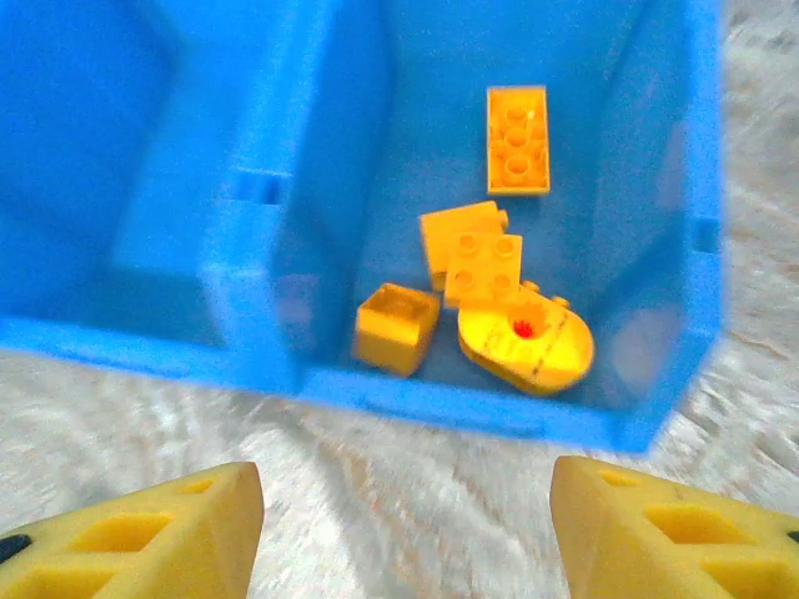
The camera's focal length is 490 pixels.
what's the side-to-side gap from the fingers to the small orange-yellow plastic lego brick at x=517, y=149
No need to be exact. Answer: Right: 6 cm.
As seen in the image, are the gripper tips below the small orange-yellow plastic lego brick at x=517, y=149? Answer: Yes.
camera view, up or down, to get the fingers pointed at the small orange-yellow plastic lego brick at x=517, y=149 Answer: Up.
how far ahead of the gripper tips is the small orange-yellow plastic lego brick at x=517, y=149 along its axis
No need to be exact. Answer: 20 cm.
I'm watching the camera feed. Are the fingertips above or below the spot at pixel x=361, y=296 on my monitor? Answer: Below.
